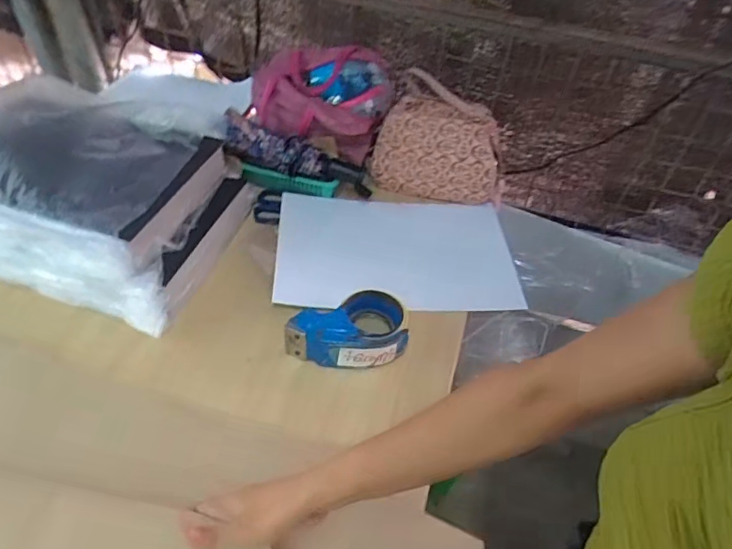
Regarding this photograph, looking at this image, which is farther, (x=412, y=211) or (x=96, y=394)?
(x=412, y=211)

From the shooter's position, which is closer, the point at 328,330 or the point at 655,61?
the point at 328,330

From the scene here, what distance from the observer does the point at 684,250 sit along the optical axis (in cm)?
108.6

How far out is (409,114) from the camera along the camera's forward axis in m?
0.931

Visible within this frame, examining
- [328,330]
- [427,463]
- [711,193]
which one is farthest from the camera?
[711,193]

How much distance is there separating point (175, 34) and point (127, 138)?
0.453 metres

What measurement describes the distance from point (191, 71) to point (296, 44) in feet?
0.916

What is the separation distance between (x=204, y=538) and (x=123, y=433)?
1.230 ft

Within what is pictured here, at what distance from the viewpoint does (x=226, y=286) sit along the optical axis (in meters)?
0.793

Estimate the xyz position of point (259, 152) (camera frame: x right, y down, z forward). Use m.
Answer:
(-0.184, -0.212, 0.899)

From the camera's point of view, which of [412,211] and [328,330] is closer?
[328,330]

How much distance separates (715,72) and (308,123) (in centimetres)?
71.6

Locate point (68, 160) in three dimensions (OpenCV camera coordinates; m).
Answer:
(-0.431, -0.165, 0.749)

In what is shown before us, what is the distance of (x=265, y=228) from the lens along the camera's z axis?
0.910 meters

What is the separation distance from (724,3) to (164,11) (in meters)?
1.050

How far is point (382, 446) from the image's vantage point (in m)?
0.439

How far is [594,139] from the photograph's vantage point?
3.335 ft

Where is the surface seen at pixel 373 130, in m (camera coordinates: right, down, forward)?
(0.015, -0.268, 0.962)

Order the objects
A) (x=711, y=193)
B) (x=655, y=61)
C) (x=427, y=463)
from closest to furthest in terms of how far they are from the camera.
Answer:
(x=427, y=463)
(x=655, y=61)
(x=711, y=193)

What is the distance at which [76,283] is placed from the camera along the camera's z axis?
71.4 centimetres

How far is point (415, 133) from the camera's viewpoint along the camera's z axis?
91.4 cm

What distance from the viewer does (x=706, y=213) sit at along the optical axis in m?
1.049

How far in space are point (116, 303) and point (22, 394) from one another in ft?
0.570
